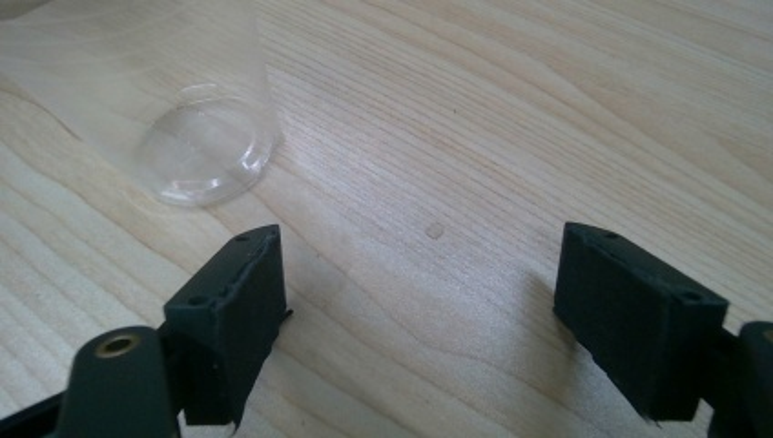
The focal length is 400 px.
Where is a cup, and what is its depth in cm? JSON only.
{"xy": [143, 68], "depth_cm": 14.8}
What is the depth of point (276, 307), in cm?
8.7
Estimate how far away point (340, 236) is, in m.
0.113
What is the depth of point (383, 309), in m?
0.102
